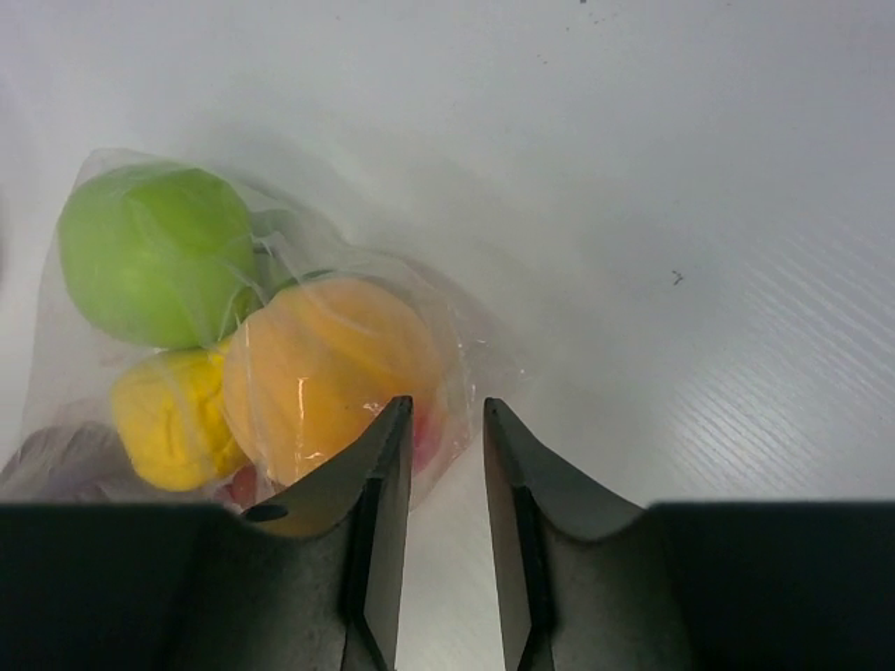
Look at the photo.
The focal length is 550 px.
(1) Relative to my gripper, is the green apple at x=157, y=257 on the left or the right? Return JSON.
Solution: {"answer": "left"}
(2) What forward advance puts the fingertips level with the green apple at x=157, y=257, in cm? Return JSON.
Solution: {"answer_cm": 7}
